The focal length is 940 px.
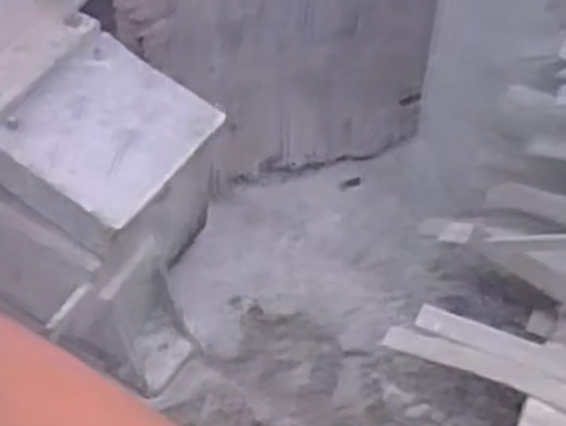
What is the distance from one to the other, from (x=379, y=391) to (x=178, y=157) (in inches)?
19.49

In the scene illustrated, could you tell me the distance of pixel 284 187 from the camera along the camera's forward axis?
172.2 centimetres

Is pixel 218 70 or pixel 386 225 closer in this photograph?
pixel 218 70

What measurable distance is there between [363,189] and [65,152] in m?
0.640

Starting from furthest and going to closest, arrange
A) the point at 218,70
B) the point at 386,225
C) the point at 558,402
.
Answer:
the point at 386,225 → the point at 218,70 → the point at 558,402

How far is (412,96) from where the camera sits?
1728 mm

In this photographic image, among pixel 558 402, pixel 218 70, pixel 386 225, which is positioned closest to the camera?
pixel 558 402

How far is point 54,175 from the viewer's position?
1.186m

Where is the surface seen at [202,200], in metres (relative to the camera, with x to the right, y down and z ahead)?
(-0.124, -0.019, 1.432)

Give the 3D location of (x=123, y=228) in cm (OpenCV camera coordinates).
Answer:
(-20.6, 2.0, 119.8)

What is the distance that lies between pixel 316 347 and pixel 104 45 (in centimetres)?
57.1

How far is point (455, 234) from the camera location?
127.6cm

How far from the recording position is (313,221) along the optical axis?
1.647 m

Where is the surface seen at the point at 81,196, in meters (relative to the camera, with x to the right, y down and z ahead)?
(-0.259, -0.021, 1.187)

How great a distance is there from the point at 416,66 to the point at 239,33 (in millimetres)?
397

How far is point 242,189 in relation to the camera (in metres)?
1.716

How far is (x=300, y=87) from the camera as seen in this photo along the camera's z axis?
61.98 inches

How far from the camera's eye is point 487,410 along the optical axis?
56.76 inches

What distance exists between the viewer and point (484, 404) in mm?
1445

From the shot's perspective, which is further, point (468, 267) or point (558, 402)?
point (468, 267)

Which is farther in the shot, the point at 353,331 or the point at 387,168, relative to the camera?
the point at 387,168

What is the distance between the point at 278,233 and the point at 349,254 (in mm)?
127

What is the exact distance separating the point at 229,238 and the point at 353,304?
23.9 cm
